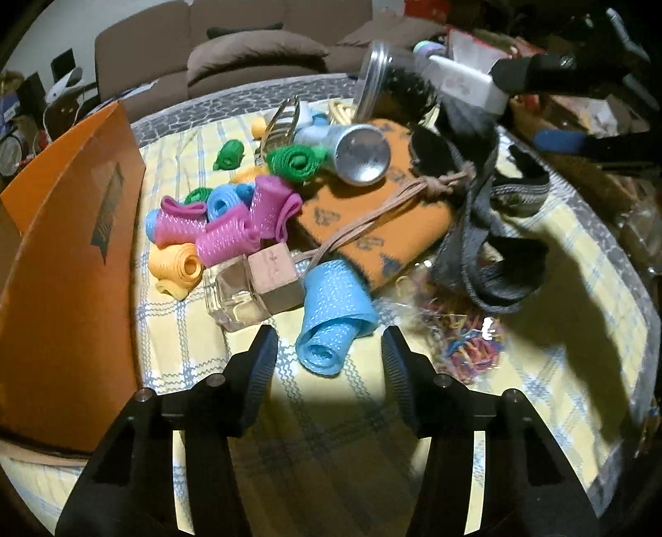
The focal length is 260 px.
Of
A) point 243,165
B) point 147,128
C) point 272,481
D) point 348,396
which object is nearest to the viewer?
point 272,481

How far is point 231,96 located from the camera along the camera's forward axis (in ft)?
1.25

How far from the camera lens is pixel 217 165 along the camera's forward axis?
212 millimetres

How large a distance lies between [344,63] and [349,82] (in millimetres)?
621

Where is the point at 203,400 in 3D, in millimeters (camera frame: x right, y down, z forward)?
(-36, 39, 60)

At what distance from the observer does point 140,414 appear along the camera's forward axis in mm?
49

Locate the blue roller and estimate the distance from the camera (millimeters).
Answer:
(332, 321), 103 millimeters

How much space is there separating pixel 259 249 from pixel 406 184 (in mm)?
84

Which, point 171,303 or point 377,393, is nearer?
point 377,393

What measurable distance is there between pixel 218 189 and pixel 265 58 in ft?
2.97

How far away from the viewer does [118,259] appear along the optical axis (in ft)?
0.39

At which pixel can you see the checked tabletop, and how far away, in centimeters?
(331,447), 9.1 centimeters

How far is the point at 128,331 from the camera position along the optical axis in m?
0.11

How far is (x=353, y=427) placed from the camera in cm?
9.7

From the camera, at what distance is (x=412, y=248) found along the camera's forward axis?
0.12 metres

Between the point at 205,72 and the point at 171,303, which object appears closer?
the point at 171,303

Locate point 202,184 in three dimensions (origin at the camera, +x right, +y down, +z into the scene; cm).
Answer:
(-11.1, -7.3, 19.9)

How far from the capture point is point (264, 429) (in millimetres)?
94

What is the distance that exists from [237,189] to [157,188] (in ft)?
0.44
